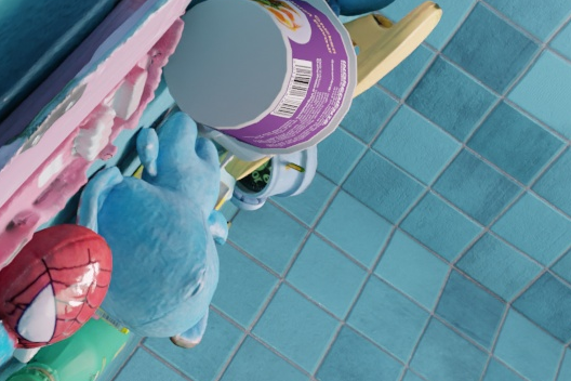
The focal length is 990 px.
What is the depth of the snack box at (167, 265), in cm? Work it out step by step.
Edge pixels: (141, 179), (141, 337)
Actual size across the view ≈ 13.3 cm
Size in the image = 337 − 179 = 158 px
Depth = focal length × actual size ÷ size in the image = 990 × 13.3 ÷ 158 = 83.3 cm
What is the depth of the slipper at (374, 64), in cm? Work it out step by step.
Edge pixels: (228, 170), (425, 1)
Actual size across the view ≈ 25.3 cm
Size in the image = √((425 − 228)² + (170 − 1)²) = 260 px
Depth = focal length × actual size ÷ size in the image = 990 × 25.3 ÷ 260 = 96.3 cm
